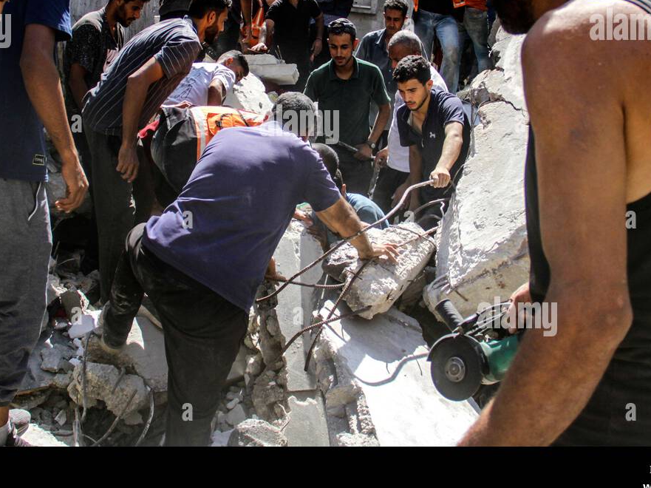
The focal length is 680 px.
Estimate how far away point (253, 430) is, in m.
2.914
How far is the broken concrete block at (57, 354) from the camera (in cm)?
366.0
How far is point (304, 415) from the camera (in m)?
3.268
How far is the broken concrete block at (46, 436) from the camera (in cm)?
306.9
